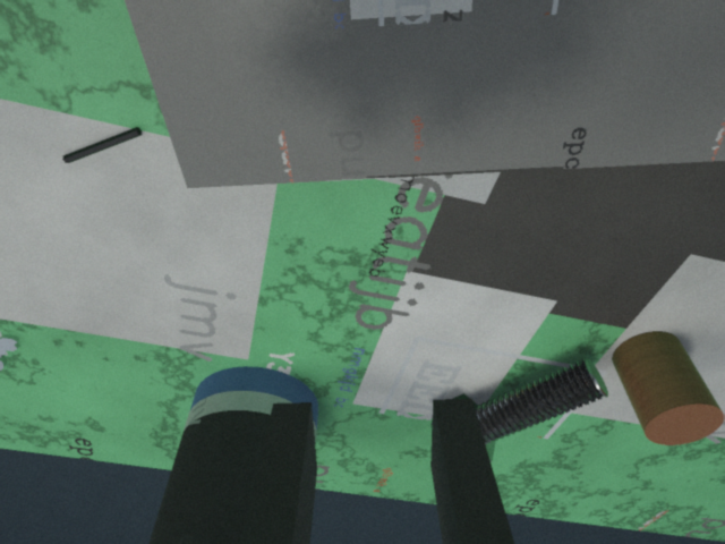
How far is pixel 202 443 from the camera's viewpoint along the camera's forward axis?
0.756 feet

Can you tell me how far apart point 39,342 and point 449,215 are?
0.673 ft

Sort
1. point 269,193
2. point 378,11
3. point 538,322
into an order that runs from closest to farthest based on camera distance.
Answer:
point 378,11 → point 269,193 → point 538,322

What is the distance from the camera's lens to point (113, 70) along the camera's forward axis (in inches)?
6.43

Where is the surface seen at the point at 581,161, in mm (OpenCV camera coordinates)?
(73, -37, 172)

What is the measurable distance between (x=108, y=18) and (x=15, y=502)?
218.1 cm

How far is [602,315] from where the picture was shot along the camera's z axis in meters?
0.233

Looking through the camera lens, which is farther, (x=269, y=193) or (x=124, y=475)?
(x=124, y=475)

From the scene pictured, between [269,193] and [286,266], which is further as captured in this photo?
[286,266]

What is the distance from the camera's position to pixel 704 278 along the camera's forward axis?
218 millimetres

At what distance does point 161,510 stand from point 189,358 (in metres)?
0.069

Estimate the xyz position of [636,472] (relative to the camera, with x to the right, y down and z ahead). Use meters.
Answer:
(0.173, 0.126, 0.325)

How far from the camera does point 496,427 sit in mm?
252

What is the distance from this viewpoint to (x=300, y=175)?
177mm

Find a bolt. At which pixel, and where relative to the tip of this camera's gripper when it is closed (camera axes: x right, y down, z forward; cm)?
(538, 401), offset (8.1, 3.5, 15.9)

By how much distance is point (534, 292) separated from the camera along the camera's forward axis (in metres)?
0.225

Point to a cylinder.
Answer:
(666,389)

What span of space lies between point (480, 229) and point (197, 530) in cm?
16.1

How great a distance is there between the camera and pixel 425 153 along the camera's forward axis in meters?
0.171
